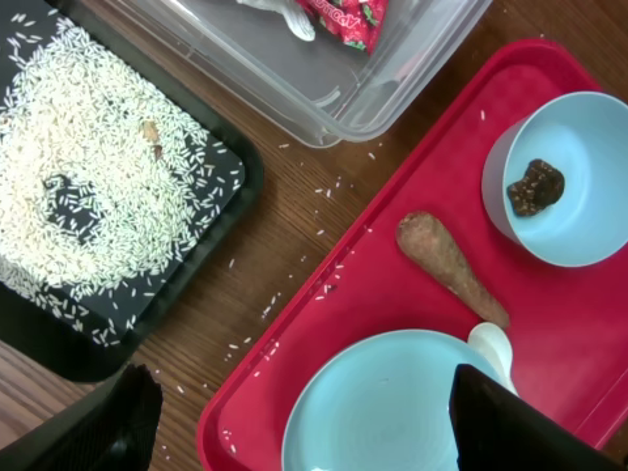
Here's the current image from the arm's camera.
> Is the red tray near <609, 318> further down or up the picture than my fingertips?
In the picture, the red tray near <609, 318> appears further up.
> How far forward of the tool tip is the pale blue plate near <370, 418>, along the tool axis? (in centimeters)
16.7 centimeters along the approach axis.
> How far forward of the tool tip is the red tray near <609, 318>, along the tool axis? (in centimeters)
22.6 centimeters along the approach axis.
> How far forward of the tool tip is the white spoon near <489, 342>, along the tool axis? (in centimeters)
19.2 centimeters along the approach axis.
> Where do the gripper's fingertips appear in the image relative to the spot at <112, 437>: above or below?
In the image, the gripper's fingertips are above the spot at <112, 437>.
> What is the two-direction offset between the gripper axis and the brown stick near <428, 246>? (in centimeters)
You'd move 8.6 centimeters to the right and 6.4 centimeters down.
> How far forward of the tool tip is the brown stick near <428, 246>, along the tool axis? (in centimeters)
19.2 centimeters along the approach axis.
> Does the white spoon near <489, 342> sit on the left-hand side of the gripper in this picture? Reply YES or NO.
NO
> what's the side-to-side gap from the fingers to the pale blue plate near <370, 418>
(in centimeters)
5.2 centimeters to the right, more or less.
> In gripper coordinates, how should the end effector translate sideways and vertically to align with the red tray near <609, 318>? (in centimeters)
To center the red tray near <609, 318> on the tool axis, the gripper moves 26.3 centimeters to the right and 15.1 centimeters down.
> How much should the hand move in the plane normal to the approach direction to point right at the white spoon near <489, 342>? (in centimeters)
Aligning the claw with the white spoon near <489, 342> in the end effector's frame takes 14.5 centimeters to the right and 14.8 centimeters down.
